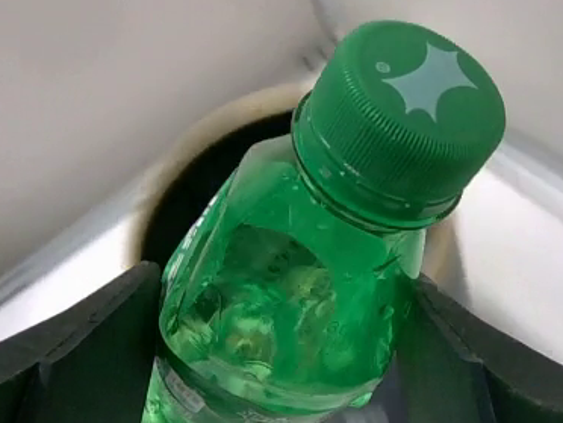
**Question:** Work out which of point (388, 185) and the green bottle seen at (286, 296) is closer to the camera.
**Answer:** point (388, 185)

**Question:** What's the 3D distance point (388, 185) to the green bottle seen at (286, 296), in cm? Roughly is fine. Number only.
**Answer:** 3

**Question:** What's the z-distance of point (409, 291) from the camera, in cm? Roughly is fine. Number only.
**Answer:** 12

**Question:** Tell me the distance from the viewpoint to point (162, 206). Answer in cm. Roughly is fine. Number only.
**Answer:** 45

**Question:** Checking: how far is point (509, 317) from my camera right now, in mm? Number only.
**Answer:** 578

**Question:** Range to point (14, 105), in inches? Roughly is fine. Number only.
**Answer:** 30

